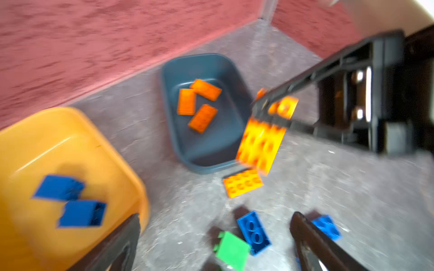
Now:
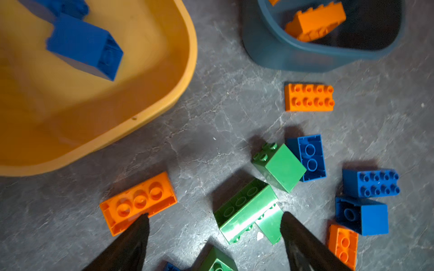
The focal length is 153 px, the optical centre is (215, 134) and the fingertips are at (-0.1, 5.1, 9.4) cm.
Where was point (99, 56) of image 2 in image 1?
[91, 217]
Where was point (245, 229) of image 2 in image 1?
out of view
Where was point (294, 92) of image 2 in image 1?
[229, 184]
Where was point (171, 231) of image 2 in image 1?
out of view
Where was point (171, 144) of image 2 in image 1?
[146, 261]
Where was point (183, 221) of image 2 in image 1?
out of view
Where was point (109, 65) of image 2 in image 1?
[97, 217]
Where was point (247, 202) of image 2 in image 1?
out of view
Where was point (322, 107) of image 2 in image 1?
[253, 186]
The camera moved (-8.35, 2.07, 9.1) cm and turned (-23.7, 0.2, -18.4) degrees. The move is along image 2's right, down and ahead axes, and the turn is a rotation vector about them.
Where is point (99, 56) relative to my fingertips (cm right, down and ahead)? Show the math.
Match in image 1: (91, 217)
Lens distortion: small, but non-square pixels can throw off triangulation
Depth ≈ 12.9 cm
Right of the camera ≈ -9.8 cm
Down from the camera ≈ -6.2 cm
From the fingertips = (right, down, depth) − fingertips = (-9.8, -6.2, 12.9) − (-0.1, 5.1, 9.4) = (-9.7, -11.3, 3.5) cm
Between the fingers? no
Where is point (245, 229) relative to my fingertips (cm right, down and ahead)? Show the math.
Match in image 1: out of view, so can't triangulate
Depth ≈ 14.9 cm
Right of the camera ≈ 3.0 cm
Down from the camera ≈ 8.6 cm
From the fingertips = (right, down, depth) − fingertips = (3.0, 8.6, 14.9) − (-0.1, 5.1, 9.4) = (3.1, 3.5, 5.5) cm
Between the fingers? no
